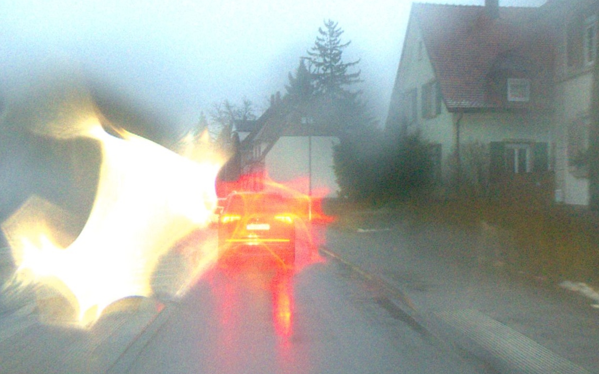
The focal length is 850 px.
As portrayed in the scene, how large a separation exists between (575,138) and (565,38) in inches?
118

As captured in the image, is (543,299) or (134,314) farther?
(543,299)

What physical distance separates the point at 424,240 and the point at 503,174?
475 inches

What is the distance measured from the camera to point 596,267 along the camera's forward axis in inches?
489

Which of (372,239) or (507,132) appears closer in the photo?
(372,239)

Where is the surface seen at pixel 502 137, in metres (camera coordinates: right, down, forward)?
(8.90, -2.06, 36.96)

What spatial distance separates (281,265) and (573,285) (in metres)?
7.35

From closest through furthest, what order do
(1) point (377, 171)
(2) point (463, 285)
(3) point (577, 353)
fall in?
(3) point (577, 353)
(2) point (463, 285)
(1) point (377, 171)

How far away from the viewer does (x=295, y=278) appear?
1867 cm

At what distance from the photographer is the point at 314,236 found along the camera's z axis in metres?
18.8

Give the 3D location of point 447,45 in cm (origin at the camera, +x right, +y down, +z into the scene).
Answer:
(687, -630, 3934)

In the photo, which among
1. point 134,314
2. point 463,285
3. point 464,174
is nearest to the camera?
point 134,314

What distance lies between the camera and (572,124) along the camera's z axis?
24434 mm

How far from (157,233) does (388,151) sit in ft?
75.0

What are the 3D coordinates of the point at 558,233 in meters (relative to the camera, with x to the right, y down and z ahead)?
(4.16, 0.70, 13.52)

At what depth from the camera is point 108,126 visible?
38.7ft

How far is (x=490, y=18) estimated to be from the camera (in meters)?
41.0

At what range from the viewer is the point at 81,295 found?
11.6 m

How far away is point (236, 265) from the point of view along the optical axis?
61.1 feet

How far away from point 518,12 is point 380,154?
1271 centimetres

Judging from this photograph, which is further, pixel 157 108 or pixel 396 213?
pixel 396 213

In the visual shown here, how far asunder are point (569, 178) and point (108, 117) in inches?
662

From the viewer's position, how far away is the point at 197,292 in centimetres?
1353
